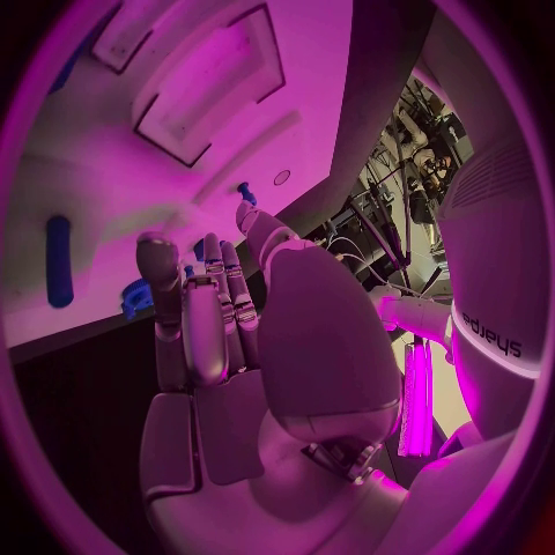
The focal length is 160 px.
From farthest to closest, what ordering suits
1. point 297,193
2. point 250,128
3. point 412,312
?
point 412,312, point 297,193, point 250,128

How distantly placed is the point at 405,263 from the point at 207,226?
2.594 ft

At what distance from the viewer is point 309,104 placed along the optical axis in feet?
0.317

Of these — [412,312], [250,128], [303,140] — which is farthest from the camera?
[412,312]

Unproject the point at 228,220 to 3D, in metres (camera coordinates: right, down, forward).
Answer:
(-0.056, -0.056, 0.185)

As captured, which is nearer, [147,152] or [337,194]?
[147,152]

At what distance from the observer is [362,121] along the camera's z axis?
0.480 ft

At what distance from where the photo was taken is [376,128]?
0.566 feet

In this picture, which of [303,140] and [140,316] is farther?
[140,316]

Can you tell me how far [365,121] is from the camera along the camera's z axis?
149 mm

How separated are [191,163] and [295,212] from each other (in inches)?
11.15

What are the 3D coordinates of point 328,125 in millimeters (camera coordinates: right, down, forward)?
(59, -129, 130)

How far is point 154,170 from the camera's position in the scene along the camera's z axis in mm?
77

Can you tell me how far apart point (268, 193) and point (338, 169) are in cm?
15.7

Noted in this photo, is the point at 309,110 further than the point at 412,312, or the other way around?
the point at 412,312

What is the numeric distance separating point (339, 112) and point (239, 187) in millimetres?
123

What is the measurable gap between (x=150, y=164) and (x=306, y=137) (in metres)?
0.140

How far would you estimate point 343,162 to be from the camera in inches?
9.14

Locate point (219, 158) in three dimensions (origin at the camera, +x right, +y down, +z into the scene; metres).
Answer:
(-0.042, -0.074, 0.104)

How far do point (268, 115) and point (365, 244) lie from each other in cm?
155.1

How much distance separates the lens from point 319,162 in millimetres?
192

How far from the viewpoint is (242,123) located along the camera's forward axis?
0.084m

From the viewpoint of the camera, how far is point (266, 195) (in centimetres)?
19.0
